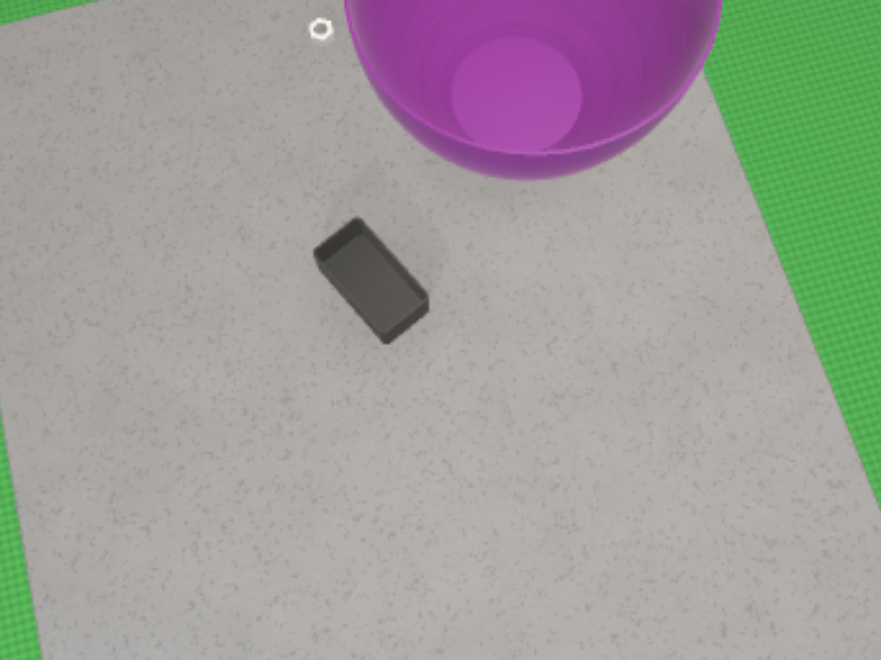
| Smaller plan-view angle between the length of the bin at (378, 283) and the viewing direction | 39 deg |
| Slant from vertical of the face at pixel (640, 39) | 35 deg |
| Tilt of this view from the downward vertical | 17 deg |
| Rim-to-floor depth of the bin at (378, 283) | 29 millimeters |
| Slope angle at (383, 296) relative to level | 0 deg |
